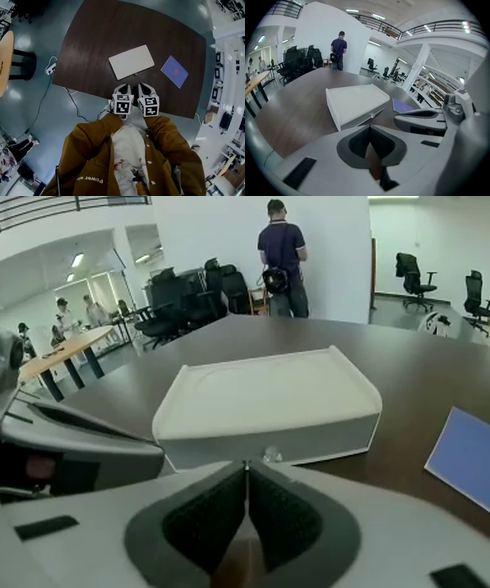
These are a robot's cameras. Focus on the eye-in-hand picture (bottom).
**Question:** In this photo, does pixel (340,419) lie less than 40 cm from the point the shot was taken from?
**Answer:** Yes.

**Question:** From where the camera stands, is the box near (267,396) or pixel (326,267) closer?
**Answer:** The box near (267,396).

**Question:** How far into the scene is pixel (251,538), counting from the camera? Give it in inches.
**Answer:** About 6.5 in.

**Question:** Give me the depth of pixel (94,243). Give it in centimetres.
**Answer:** About 274.3 cm.

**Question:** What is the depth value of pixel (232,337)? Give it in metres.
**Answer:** About 0.615 m.

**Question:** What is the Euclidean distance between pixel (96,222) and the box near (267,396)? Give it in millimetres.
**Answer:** About 4589 mm.

